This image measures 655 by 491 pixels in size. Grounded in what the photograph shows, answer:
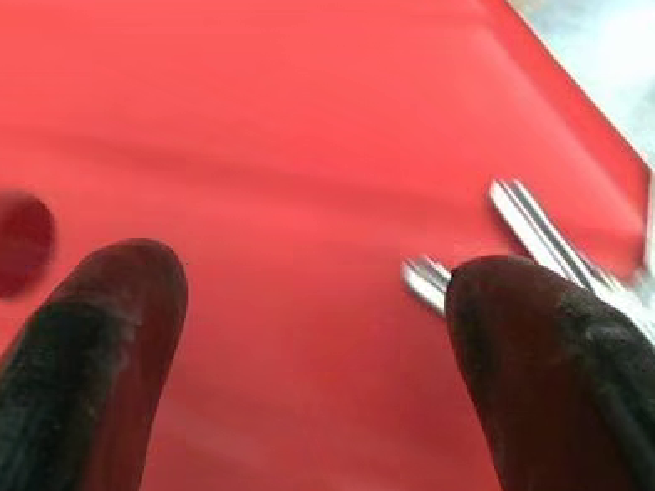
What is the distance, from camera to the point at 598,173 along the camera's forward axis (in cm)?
12.7

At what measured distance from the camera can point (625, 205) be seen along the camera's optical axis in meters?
0.124

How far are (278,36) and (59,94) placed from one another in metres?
0.064

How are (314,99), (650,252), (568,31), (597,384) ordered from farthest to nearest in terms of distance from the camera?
1. (568,31)
2. (314,99)
3. (650,252)
4. (597,384)

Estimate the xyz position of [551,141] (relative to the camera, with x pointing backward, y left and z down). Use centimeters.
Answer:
(-13.2, -4.3, -2.0)

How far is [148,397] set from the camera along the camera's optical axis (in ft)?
0.249

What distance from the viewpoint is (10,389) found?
0.196 ft

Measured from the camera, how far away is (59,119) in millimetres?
175

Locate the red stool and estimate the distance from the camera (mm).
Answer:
(260, 54), 160 mm

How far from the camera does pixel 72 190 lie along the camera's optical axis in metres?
0.168

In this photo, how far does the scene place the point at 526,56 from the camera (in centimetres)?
14.1

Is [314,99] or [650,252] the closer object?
[650,252]

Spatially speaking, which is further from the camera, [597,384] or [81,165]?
[81,165]

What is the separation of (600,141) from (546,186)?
1.4 centimetres

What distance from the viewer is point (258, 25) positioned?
0.162 metres

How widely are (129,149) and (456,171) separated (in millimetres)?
81

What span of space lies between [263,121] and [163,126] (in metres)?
0.028

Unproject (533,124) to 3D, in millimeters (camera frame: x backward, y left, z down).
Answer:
(-133, -40, -24)
